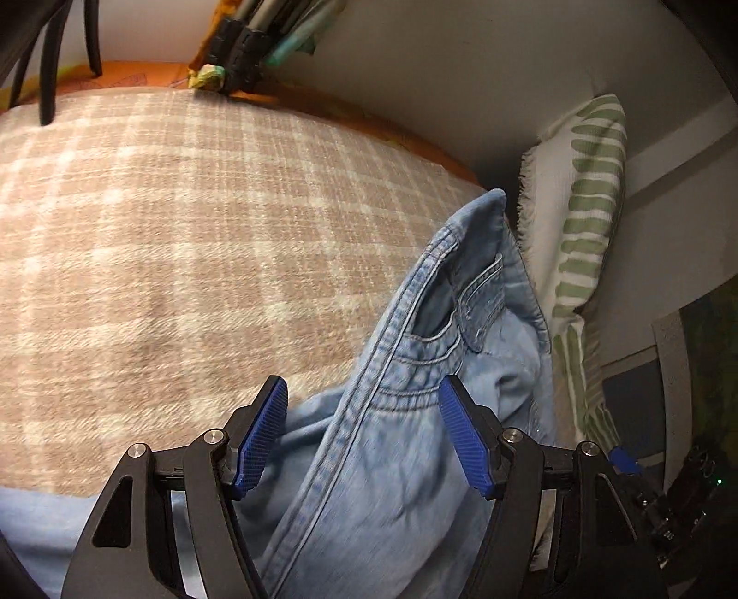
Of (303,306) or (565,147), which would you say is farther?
(565,147)

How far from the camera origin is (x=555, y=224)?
16.72 inches

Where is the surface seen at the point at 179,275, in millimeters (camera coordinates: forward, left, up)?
(165, 123, 17)

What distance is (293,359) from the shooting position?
192mm

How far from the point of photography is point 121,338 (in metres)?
0.126

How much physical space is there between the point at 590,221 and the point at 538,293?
0.178 metres

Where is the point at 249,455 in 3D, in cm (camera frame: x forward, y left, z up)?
(7.2, 3.4, -4.6)

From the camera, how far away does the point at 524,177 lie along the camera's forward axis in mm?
445

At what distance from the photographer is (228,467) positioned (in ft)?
0.210

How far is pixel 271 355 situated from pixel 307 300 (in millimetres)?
55

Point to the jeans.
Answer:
(392, 438)

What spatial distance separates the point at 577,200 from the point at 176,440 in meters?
0.623

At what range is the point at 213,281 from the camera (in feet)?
0.589

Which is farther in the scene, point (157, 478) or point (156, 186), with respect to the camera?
point (156, 186)

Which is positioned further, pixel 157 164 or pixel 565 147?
pixel 565 147

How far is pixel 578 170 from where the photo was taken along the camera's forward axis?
1.218 ft

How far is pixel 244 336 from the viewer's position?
7.09 inches

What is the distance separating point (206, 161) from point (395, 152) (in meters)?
0.289
